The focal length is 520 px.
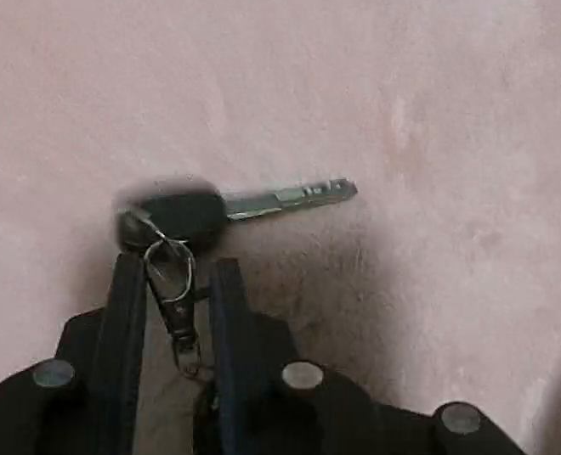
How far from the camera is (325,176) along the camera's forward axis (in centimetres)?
13.3

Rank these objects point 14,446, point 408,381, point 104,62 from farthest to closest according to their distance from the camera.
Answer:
point 104,62, point 408,381, point 14,446

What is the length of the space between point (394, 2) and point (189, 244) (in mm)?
94

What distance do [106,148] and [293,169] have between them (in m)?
0.055

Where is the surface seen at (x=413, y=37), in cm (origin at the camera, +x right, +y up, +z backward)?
(4.0, 5.3, -14.1)

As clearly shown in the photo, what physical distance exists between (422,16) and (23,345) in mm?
148

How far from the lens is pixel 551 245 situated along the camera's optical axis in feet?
0.399

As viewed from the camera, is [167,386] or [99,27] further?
[99,27]

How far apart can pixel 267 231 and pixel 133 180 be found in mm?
41

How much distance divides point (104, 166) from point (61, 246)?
0.086 ft

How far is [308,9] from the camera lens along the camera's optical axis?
0.149 metres

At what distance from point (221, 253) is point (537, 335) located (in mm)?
83

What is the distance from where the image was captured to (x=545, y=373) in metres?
0.116

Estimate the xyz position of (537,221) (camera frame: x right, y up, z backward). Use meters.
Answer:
(0.066, 0.000, -0.123)

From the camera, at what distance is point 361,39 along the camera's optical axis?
14.4 centimetres

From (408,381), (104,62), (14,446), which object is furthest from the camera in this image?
(104,62)

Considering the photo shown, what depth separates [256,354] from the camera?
0.091m

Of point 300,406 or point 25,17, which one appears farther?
point 25,17

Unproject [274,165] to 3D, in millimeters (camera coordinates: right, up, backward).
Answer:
(-2, 16, -136)

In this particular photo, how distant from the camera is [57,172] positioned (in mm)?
144

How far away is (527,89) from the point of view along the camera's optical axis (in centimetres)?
13.2

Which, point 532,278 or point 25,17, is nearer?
point 532,278

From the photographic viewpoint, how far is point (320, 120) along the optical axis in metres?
0.138
